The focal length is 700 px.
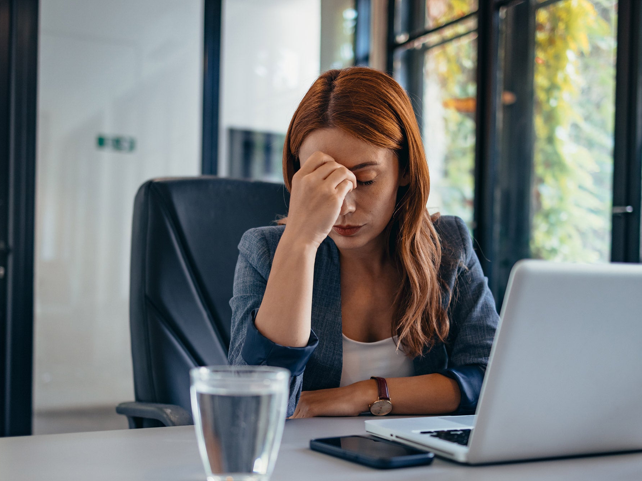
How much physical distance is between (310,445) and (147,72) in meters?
3.29

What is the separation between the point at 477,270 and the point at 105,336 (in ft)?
8.68

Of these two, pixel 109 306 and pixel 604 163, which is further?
pixel 109 306

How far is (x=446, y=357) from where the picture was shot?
128 centimetres

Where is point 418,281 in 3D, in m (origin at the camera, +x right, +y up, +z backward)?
(0.18, -0.08, -1.29)

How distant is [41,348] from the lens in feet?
11.1

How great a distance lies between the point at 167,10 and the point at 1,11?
83 centimetres

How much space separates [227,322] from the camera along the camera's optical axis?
1434mm

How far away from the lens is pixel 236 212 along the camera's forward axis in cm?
150

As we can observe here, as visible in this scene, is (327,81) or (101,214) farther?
(101,214)

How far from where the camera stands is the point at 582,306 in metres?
0.60

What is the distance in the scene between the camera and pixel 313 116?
125 centimetres

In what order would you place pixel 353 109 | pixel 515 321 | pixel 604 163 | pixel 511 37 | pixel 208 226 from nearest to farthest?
pixel 515 321 → pixel 353 109 → pixel 208 226 → pixel 604 163 → pixel 511 37

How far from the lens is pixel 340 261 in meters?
1.38

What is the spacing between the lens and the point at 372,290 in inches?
53.4

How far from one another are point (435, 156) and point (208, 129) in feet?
4.10

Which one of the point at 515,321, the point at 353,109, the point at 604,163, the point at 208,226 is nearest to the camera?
the point at 515,321

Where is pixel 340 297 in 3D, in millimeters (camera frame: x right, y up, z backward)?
(36, -104, -1269)

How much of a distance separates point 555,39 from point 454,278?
6.74ft

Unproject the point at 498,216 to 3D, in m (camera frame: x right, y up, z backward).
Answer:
(0.85, 0.12, -3.33)

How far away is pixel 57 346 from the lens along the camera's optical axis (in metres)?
3.44

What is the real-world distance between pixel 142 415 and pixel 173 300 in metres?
0.24
